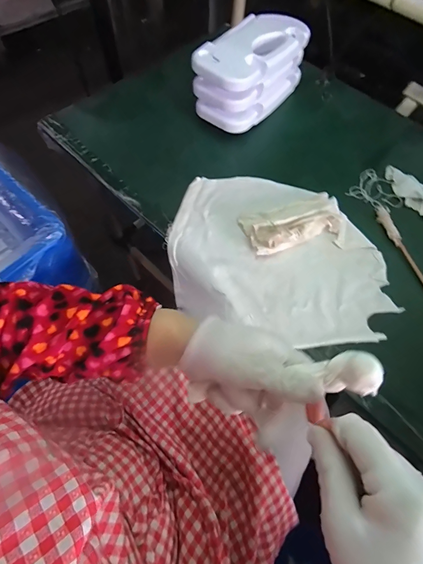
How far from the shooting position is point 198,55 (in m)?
0.549

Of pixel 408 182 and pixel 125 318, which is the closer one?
pixel 125 318

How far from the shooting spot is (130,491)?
313 mm

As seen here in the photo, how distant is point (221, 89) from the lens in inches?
22.05

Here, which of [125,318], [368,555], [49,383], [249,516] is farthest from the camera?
[49,383]

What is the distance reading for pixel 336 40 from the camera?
889mm

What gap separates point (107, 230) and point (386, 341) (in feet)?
2.840

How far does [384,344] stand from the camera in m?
0.452

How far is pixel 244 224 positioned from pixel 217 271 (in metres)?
0.106

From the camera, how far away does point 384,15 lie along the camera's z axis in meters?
0.815

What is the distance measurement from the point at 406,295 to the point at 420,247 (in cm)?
10.5

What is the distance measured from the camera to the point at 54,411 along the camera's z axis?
0.398 meters

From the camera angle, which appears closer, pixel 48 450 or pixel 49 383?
pixel 48 450

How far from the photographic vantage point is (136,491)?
0.323 meters

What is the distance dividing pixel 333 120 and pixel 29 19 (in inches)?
77.75

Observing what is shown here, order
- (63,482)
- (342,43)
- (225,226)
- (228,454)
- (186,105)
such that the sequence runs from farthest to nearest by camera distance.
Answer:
(342,43) → (186,105) → (225,226) → (228,454) → (63,482)

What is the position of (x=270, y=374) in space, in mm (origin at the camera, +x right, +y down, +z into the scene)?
(46, 72, 236)

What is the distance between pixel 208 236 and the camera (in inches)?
20.75

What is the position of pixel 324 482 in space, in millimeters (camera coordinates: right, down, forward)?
(73, 130, 198)

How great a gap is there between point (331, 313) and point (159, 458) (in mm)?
314

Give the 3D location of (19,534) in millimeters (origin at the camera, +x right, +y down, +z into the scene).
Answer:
(-101, 133, 161)

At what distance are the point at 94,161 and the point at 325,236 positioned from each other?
0.455 m

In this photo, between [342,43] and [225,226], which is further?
[342,43]
